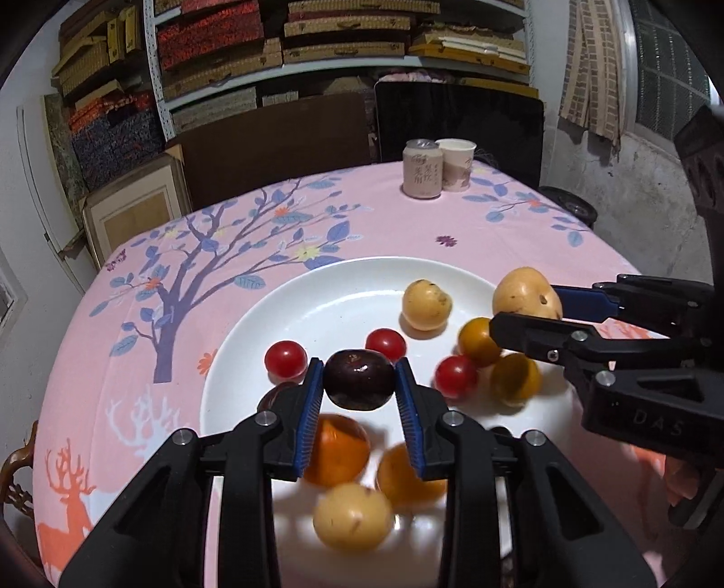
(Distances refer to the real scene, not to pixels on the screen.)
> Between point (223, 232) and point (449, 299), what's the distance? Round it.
About 14 inches
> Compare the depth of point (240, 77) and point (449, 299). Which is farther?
Point (240, 77)
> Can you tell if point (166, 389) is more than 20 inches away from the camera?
No
